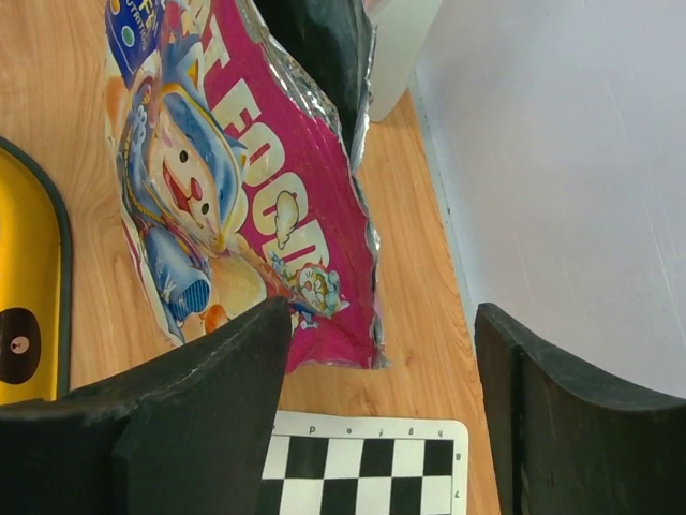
Measured from the fingertips, the foil-lined bag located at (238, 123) is 97 millimeters away.
Along where the gripper points, the separation between its tips and the bear logo is 72 millimeters.
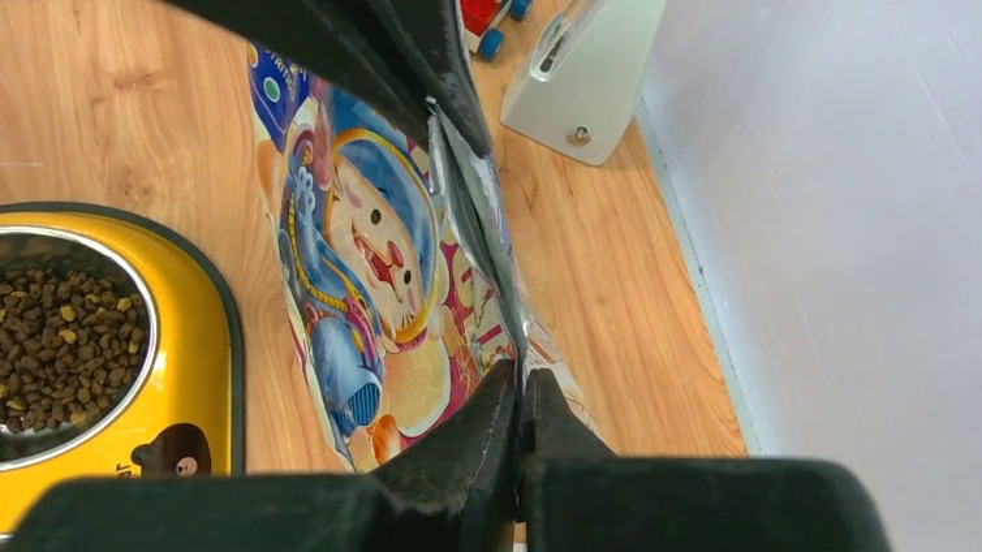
Measured from the fingertips, the feeder is 279 millimeters away.
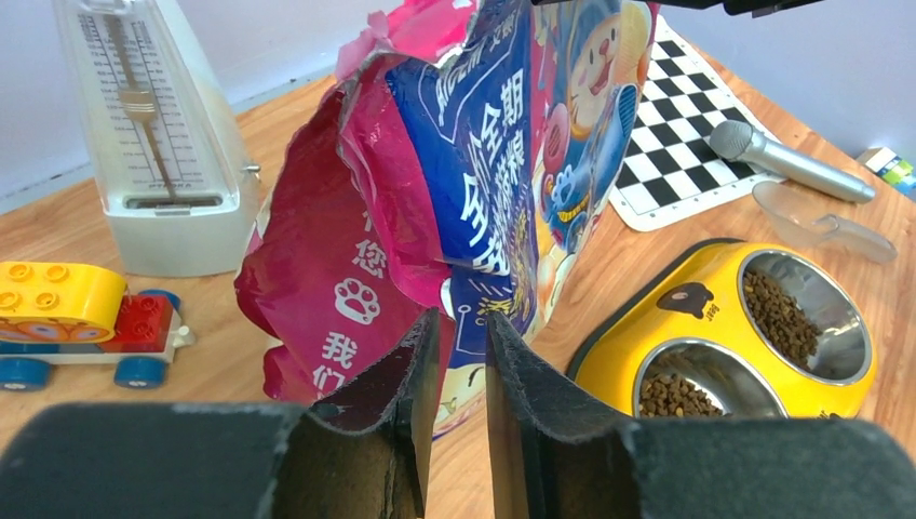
Measured from the fingertips, the bag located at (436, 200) is 46 millimeters away.
